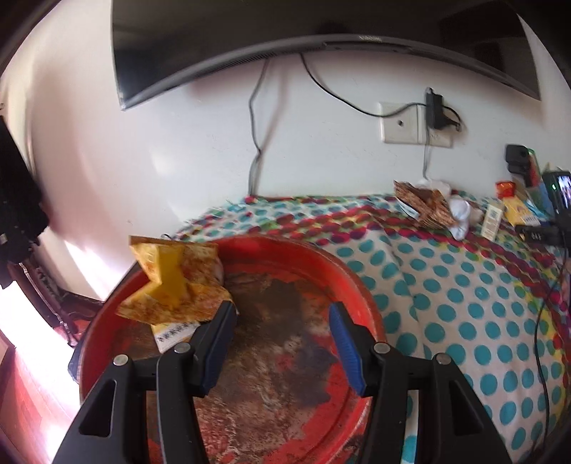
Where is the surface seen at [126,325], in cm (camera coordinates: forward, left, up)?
(23.2, 21.3, -10.9)

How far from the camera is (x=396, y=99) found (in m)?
0.315

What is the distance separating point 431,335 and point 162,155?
0.618 metres

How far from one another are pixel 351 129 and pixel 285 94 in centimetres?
14.6

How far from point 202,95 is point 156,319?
1.438ft

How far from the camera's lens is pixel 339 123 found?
37.2 cm

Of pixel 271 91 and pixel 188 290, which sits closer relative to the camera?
pixel 188 290

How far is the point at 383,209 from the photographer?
38.1 cm

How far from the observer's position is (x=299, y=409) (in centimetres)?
14.1

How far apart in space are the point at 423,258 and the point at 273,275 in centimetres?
20.9

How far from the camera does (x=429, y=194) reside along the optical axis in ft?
0.885

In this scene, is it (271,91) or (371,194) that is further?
(371,194)

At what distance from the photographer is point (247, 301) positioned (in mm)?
253

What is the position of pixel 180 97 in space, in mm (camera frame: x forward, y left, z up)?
(369, 226, 331)

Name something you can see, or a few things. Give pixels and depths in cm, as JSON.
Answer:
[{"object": "small white box", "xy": [175, 332], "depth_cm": 18.7}, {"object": "red basin", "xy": [360, 285], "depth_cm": 19.6}, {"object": "yellow snack bag", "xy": [171, 285], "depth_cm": 18.2}]

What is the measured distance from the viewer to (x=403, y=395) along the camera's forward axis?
48mm

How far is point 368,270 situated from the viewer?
26.2 centimetres

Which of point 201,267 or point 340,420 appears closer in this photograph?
point 340,420
